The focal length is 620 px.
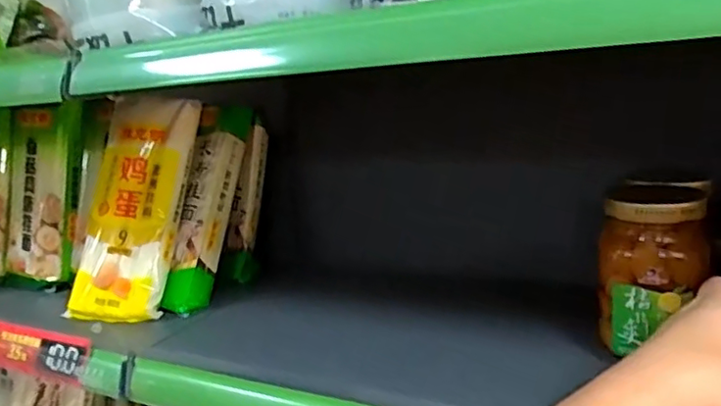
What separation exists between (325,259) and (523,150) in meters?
0.33

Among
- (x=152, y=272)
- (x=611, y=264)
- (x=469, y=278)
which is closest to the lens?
(x=611, y=264)

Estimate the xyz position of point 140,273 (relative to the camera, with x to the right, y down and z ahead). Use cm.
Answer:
(-23.8, 7.6, 66.9)

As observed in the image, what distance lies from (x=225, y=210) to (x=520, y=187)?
44.3cm

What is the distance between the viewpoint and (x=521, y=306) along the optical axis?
0.92 m

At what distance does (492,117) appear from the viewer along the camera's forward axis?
34.89 inches

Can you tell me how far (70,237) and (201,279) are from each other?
0.739 feet

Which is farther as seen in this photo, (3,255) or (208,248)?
(3,255)

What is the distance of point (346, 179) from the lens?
2.722 feet

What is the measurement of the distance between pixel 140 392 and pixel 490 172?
1.835ft

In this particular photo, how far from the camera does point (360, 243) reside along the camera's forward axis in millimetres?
853

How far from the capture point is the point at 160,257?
2.219 ft

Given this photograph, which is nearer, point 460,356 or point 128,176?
point 128,176

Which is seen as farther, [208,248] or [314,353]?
[314,353]

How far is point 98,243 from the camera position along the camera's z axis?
699 millimetres

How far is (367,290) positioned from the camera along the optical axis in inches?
34.41

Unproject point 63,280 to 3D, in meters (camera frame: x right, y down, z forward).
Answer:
(-0.382, 0.100, 0.792)

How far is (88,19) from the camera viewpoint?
1.693ft

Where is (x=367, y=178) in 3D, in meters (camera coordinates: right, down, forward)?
(0.010, -0.033, 0.844)

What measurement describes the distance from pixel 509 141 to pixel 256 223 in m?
0.39

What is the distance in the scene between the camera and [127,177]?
69.5 centimetres

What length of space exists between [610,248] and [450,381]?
19.43 inches

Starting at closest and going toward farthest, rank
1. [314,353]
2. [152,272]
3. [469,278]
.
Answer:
1. [152,272]
2. [314,353]
3. [469,278]
